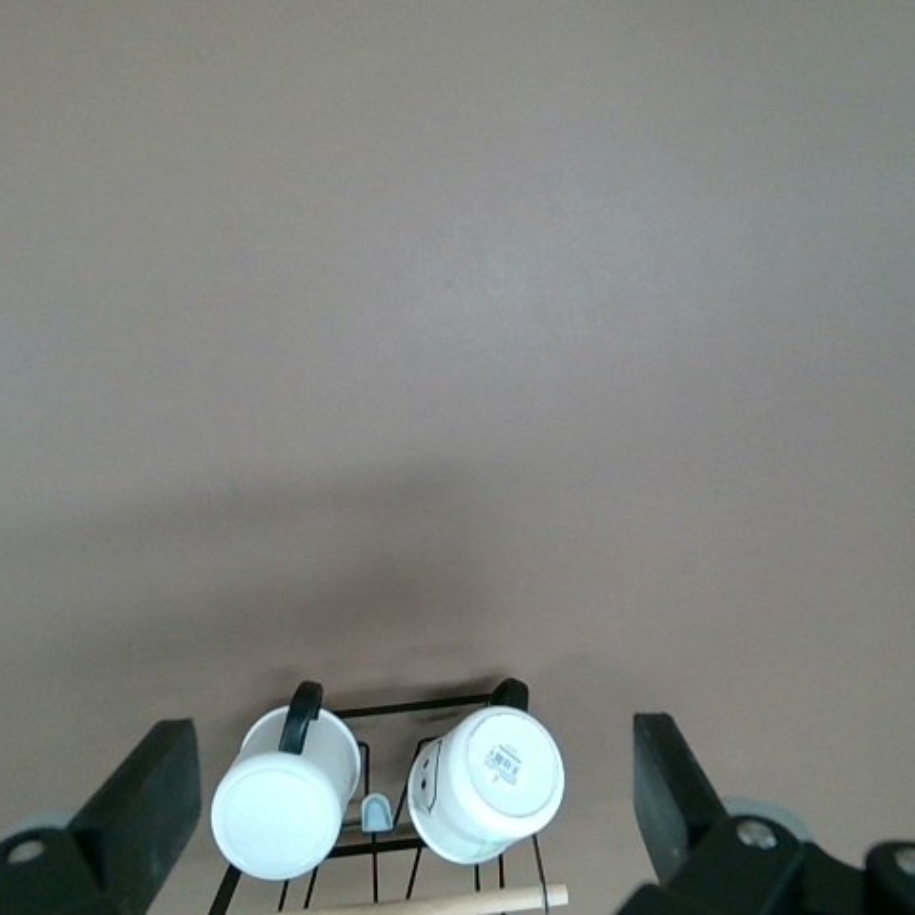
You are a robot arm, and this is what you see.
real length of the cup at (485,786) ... 11.8 centimetres
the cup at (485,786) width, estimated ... 8.1 centimetres
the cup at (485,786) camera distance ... 48.8 centimetres
